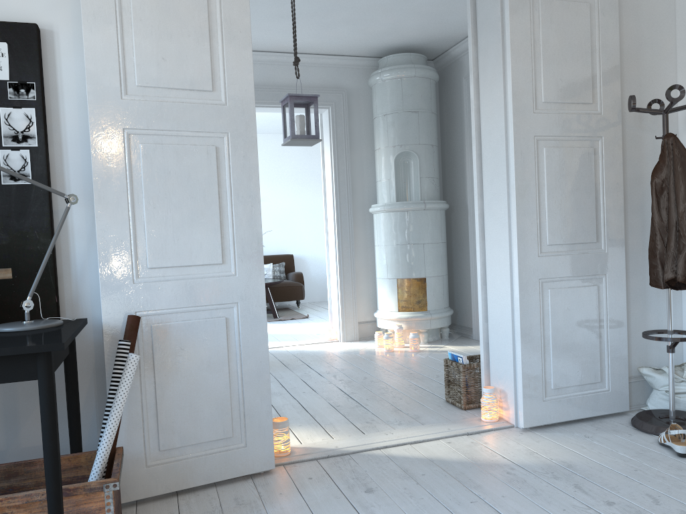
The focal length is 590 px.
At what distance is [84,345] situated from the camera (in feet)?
7.98

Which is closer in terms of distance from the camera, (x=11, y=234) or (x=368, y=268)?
(x=11, y=234)

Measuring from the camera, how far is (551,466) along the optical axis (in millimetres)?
2549

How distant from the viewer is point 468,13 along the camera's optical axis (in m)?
3.25

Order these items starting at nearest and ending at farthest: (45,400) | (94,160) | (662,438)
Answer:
(45,400), (94,160), (662,438)

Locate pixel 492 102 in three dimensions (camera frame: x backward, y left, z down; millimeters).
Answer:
(-3110, -780, -869)

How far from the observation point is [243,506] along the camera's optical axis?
2.30 metres

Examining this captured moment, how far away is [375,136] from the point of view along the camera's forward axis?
576cm

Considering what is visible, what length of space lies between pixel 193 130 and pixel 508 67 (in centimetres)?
158

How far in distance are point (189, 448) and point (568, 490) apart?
1522 millimetres

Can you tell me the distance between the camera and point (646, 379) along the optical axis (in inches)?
129

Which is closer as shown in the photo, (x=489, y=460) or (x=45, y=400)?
(x=45, y=400)

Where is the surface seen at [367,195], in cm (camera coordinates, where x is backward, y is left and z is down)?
(-601, -25, -74)

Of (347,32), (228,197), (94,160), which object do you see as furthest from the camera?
(347,32)

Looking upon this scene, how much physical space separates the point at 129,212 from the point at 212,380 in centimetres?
76

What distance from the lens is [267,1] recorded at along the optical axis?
4.41 m

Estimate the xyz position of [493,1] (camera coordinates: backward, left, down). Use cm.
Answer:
(-304, -77, -136)

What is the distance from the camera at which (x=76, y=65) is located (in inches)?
94.2

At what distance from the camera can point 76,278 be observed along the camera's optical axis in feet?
7.93

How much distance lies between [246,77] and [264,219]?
7232 millimetres

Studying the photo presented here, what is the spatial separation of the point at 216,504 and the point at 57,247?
1.21 meters

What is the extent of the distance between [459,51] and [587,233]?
319cm

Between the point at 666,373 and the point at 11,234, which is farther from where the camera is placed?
the point at 666,373
